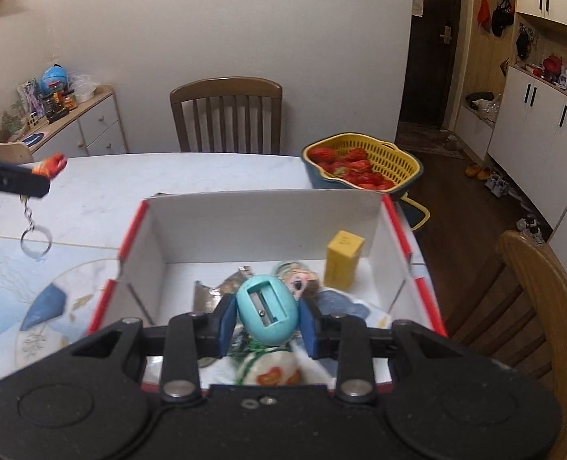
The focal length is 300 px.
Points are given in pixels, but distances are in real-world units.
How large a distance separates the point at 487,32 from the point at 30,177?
322.9 cm

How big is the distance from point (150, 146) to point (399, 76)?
1.19 metres

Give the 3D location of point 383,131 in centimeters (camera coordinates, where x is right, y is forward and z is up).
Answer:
(45.8, 127.3, 44.9)

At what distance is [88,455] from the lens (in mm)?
31

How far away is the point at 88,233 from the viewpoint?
0.44 m

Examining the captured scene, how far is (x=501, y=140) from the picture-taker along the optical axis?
1.84m

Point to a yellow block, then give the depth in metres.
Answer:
(342, 259), 0.316 metres

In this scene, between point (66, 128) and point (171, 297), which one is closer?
point (171, 297)

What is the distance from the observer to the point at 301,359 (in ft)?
0.77

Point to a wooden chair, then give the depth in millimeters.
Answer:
[227, 113], 1194 millimeters

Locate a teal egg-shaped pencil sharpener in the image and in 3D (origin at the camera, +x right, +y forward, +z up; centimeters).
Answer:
[268,309], at (-0.7, 13.6, -3.7)

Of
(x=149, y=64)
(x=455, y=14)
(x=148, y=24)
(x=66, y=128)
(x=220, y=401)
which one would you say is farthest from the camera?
(x=455, y=14)

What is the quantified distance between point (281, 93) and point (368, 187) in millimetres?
810

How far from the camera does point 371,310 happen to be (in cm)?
29.1

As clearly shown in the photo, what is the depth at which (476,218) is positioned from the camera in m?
1.70

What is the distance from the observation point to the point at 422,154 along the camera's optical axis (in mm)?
2306

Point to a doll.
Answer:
[296,279]

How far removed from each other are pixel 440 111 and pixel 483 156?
75.4 centimetres

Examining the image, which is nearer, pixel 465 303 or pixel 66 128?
pixel 465 303

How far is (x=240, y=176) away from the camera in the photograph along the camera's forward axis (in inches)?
22.20

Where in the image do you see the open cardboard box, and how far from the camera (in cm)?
[264, 214], 34.8 cm

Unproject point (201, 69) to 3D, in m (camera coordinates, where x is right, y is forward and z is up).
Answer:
(-0.337, 1.099, 0.674)
